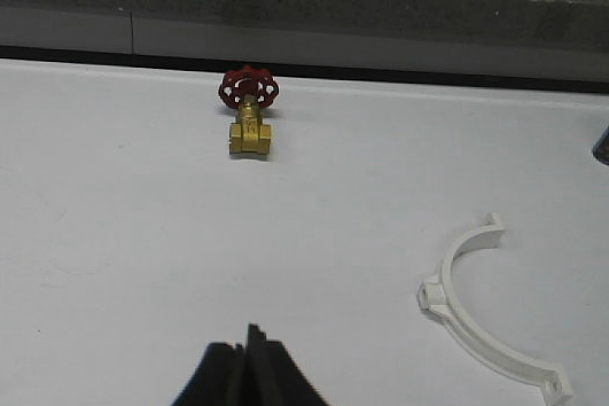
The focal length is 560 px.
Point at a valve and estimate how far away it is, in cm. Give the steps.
Location: (248, 88)
Edges: (246, 151), (249, 65)
Apparent span = √((249 − 246)² + (151 − 65)²) = 86 px
Physical span ≈ 7.5 cm
Depth = focal length × physical span ÷ apparent span = 560 × 7.5 ÷ 86 = 48.8 cm
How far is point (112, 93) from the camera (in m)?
0.516
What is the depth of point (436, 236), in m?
0.436
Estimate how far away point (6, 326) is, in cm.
35.3
